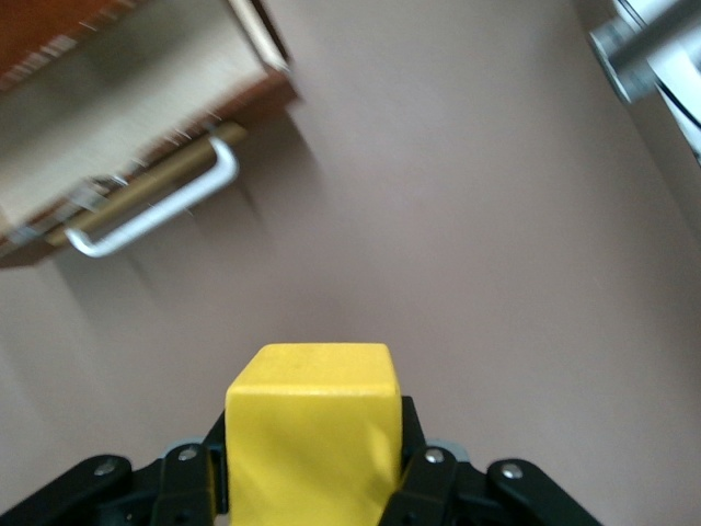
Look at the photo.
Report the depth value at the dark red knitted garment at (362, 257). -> Can't see any dark red knitted garment
Tell me how far it is between pixel (342, 92) and pixel (337, 24). -> 0.080 metres
Estimate how far from the lens pixel (458, 213) is. -> 0.507 metres
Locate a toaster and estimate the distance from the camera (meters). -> Not in this picture
